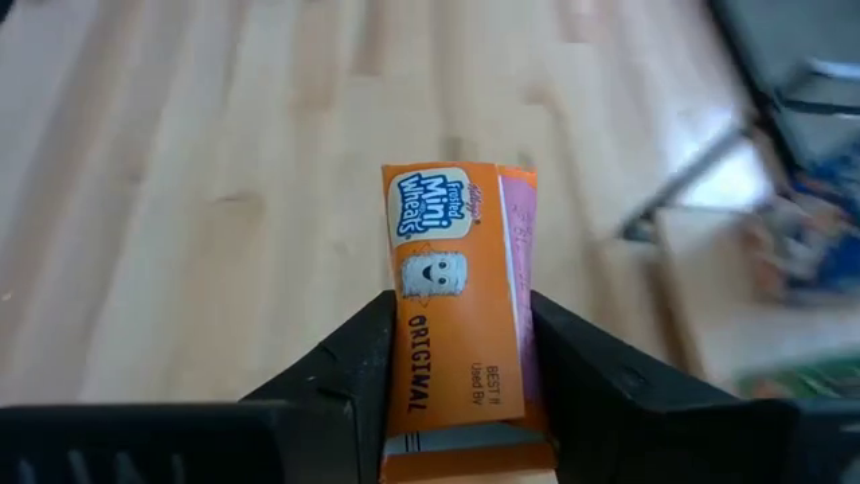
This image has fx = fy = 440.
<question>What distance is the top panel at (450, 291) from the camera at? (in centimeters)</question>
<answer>about 8.8 centimetres</answer>
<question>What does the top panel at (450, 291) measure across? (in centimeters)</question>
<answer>about 2.3 centimetres</answer>
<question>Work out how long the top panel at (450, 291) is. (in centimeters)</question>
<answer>about 5.7 centimetres</answer>
